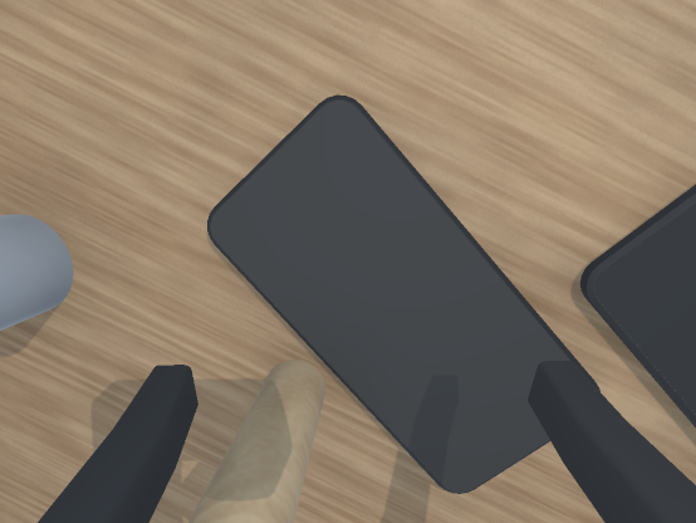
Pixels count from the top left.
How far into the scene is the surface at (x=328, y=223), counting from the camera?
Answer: 15.3cm
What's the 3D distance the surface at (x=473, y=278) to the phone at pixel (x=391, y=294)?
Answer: 3.0cm
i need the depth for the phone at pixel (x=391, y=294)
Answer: 15.7cm
